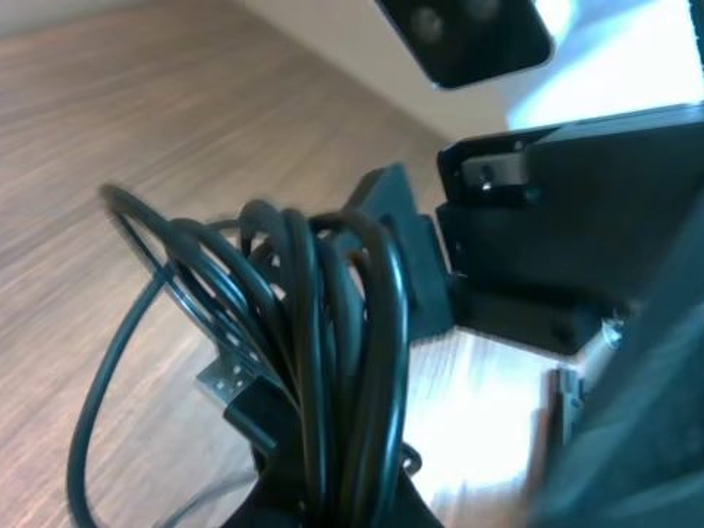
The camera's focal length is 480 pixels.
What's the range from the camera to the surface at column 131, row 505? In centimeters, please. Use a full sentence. The camera sees the surface at column 131, row 505 at a depth of 29.5 centimeters.
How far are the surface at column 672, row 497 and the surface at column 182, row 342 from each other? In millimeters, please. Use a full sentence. The direct distance between the surface at column 672, row 497 and the surface at column 182, row 342 works out to 365 millimeters.
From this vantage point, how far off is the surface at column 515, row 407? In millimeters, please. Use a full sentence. From the viewpoint of this photo, the surface at column 515, row 407 is 503 millimeters away.
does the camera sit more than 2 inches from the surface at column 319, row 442 Yep.
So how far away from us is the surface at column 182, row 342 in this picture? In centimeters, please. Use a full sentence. The z-distance from the camera to the surface at column 182, row 342 is 38.0 centimeters.
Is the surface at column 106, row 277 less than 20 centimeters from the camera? Nope.
